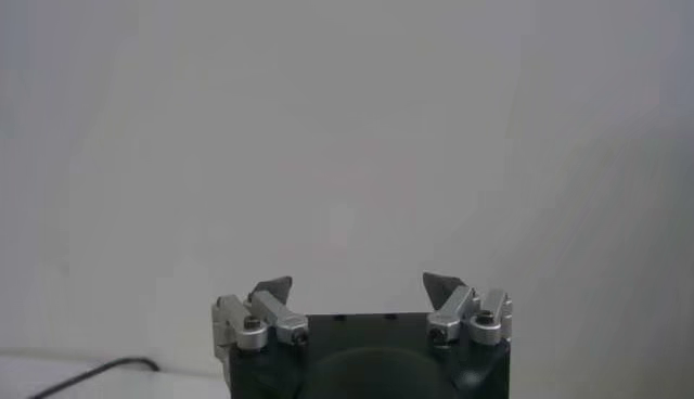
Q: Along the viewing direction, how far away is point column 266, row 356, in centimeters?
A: 13.4
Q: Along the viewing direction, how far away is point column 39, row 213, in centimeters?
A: 42.4
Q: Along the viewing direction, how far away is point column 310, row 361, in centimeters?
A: 13.0
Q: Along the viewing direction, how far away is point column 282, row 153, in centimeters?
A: 40.6
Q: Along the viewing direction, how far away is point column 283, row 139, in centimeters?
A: 40.4
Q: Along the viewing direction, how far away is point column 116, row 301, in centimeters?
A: 43.7
